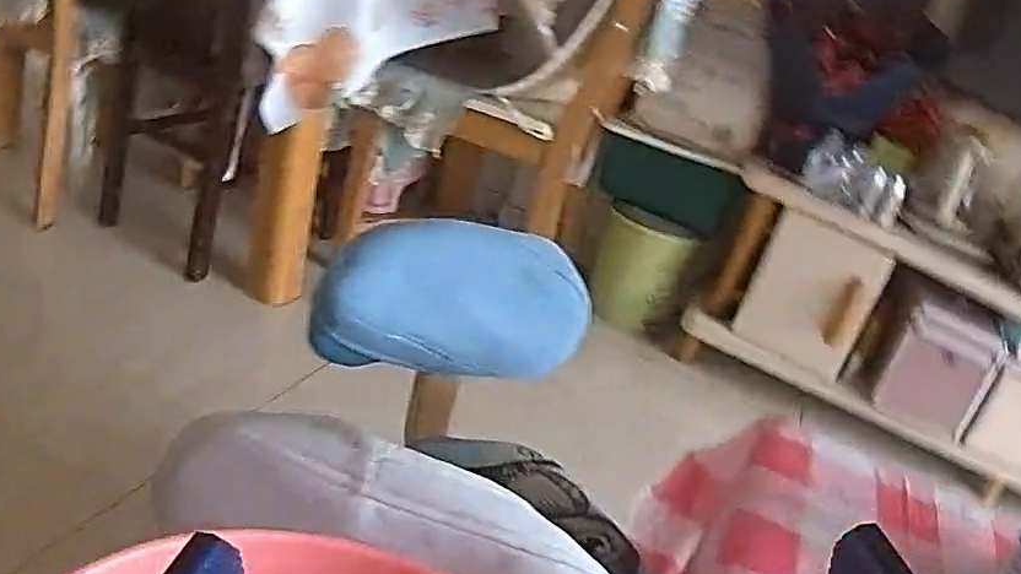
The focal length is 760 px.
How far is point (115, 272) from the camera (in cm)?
128.1
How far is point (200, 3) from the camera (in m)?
1.113
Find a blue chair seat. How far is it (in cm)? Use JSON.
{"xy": [446, 297], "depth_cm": 62.3}
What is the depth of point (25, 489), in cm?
79.6
